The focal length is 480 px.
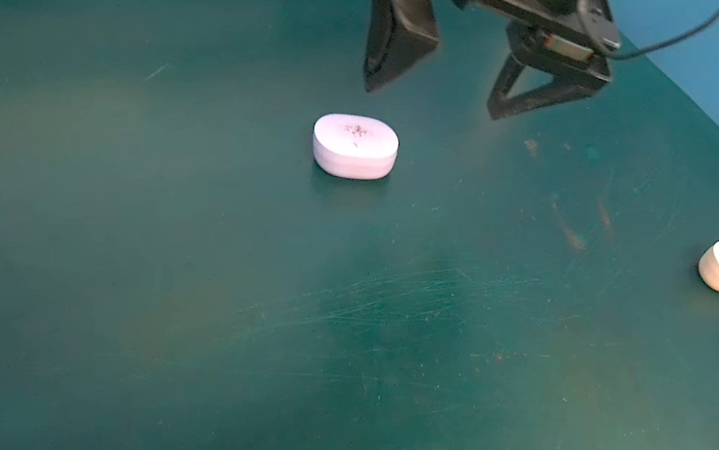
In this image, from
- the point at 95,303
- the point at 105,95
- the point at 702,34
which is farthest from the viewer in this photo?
the point at 702,34

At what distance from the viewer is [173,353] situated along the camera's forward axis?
27.2 centimetres

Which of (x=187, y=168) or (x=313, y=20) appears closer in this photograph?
(x=187, y=168)

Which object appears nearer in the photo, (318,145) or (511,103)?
(511,103)

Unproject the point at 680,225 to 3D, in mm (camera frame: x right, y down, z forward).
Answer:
(304, -2, 405)

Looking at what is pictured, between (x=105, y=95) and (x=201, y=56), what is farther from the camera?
(x=201, y=56)

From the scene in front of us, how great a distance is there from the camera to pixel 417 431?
257 millimetres

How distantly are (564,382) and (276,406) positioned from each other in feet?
0.589

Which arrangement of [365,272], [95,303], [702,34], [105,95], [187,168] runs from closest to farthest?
[95,303]
[365,272]
[187,168]
[105,95]
[702,34]

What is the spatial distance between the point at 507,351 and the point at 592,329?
0.248 ft

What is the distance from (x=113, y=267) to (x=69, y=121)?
111mm

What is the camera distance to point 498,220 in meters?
0.369

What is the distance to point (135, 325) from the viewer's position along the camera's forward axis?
28.0cm

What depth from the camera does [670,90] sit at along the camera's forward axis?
0.557m

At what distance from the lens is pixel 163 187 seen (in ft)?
1.116

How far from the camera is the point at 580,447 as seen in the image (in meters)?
0.259

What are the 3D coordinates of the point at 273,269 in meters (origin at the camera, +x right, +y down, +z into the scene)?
(-0.049, 0.028, 0.313)

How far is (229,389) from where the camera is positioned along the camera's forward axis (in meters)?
0.262

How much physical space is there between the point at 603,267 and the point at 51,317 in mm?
355

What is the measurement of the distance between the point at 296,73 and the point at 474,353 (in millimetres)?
263

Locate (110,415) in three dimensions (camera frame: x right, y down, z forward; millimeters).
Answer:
(-114, 86, 249)

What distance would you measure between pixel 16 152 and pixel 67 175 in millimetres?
30

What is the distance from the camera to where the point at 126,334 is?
0.276 meters
